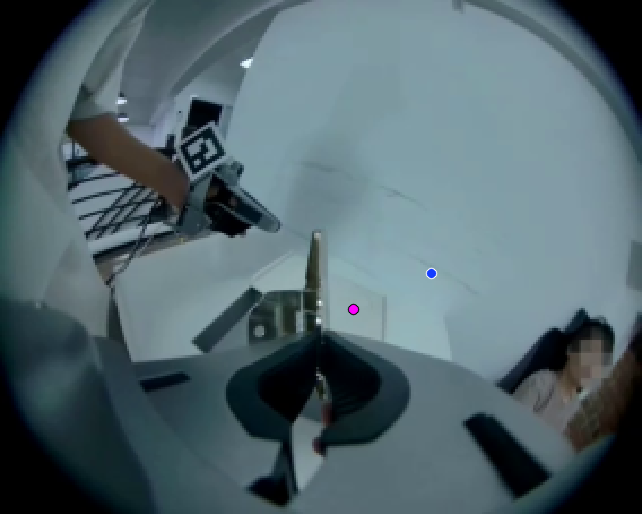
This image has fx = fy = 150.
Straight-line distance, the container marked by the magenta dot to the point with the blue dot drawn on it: 0.353 m.
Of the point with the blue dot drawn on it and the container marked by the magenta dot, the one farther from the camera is the point with the blue dot drawn on it.
